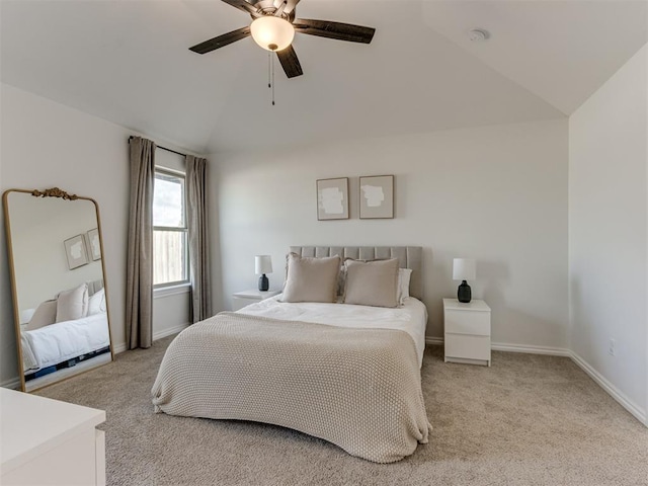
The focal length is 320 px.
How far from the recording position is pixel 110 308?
11.8ft

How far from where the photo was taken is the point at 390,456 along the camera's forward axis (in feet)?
5.91

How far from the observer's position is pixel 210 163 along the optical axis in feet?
16.2

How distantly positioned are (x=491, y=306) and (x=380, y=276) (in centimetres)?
143

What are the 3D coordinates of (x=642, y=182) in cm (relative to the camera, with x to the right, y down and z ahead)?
(223, -42, 225)

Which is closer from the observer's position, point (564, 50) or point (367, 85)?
point (564, 50)

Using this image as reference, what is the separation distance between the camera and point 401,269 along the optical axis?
12.3ft

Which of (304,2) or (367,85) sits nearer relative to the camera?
(304,2)

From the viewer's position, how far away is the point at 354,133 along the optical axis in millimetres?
4094

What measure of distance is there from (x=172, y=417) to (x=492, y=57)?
404cm

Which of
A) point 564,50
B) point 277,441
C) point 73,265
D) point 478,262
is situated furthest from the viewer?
point 478,262

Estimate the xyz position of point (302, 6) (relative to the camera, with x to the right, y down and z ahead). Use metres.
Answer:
(-0.19, -2.01, 2.73)

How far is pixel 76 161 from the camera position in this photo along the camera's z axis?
10.7 feet

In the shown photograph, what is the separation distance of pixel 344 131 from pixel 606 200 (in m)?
2.75

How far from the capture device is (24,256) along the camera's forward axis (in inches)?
109

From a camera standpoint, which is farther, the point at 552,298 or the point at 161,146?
the point at 161,146

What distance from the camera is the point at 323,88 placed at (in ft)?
11.9

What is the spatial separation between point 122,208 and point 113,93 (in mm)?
1221

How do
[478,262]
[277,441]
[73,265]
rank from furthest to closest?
[478,262] > [73,265] > [277,441]

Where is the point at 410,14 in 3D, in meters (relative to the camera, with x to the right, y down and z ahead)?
(0.75, -1.97, 2.77)

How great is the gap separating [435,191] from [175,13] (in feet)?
10.3

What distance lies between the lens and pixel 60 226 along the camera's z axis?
3.06 m

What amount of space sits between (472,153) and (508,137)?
1.30 ft
